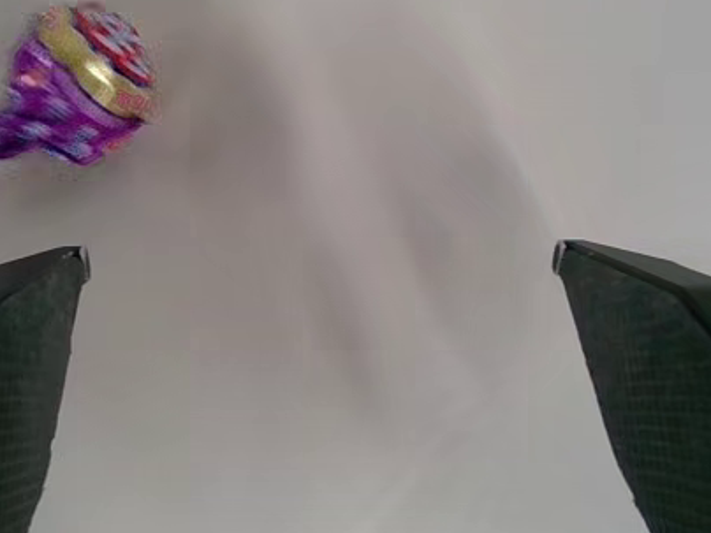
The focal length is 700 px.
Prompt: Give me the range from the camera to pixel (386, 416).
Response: Roughly 137 mm.

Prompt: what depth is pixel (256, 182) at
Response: 142 mm, roughly.

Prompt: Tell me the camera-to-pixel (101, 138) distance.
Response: About 136 mm from the camera.

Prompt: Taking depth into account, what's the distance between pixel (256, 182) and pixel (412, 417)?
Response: Looks like 56 mm.

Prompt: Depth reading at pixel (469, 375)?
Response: The depth is 137 mm.

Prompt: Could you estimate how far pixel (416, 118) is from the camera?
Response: About 143 mm from the camera.

